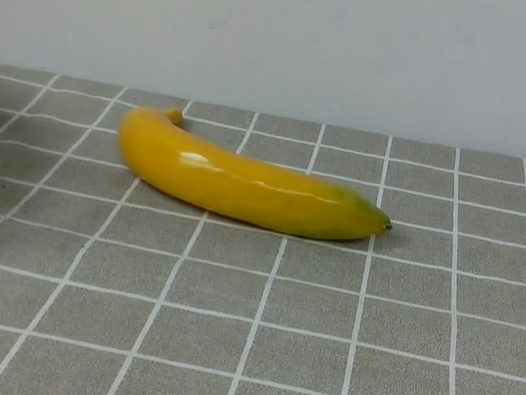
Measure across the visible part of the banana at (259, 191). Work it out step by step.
True size ≈ 16.7 cm
Opposite edges: (119, 128), (361, 238)
Size in pixels = √((361 − 119)² + (238 − 128)²) = 266 px
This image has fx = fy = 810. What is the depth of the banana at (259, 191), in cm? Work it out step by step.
Distance = focal length × true size / size in pixels = 810 × 16.7 / 266 = 50.9 cm
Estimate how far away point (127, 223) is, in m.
0.467
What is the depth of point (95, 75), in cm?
62.3
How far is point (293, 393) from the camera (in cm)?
36.6
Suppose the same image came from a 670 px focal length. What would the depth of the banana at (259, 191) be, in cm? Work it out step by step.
Distance = focal length × true size / size in pixels = 670 × 16.7 / 266 = 42.1 cm
